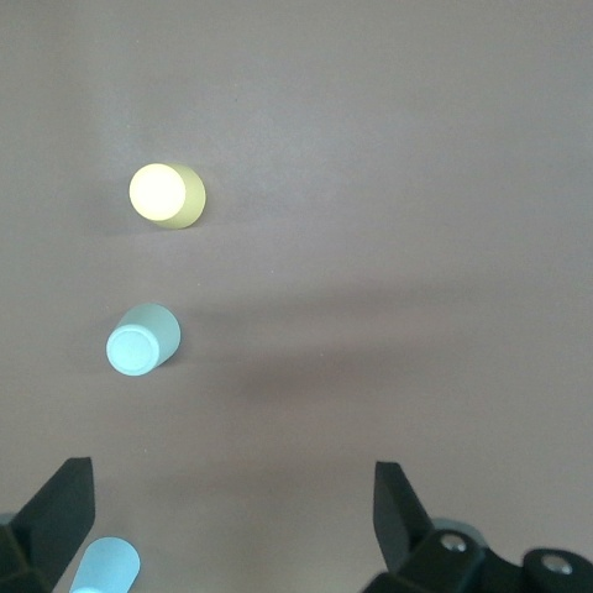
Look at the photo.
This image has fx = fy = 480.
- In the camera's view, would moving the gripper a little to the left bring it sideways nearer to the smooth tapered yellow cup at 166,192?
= yes
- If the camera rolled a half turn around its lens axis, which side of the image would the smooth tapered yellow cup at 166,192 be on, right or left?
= right
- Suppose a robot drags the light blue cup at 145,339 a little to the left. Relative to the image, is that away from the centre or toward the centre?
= away from the centre
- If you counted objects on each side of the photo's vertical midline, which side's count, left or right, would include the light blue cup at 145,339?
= left
